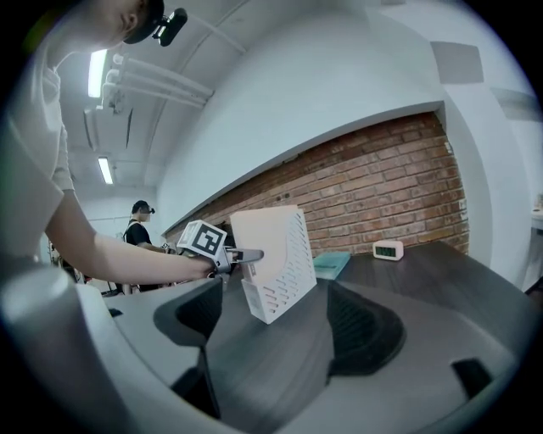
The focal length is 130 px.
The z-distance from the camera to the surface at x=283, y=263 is 38.2 centimeters.
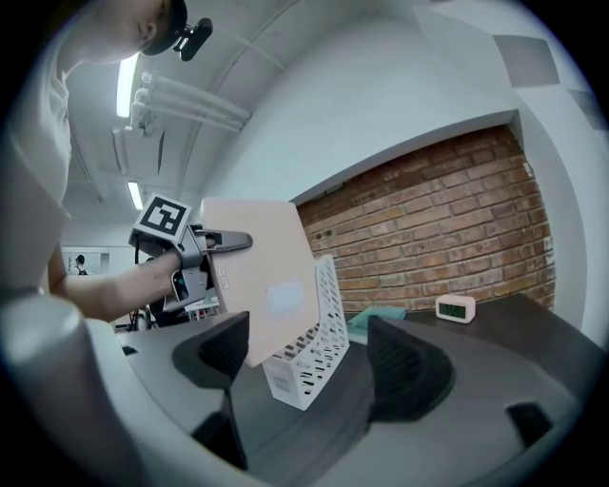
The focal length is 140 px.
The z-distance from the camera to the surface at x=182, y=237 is 15.6 centimeters.
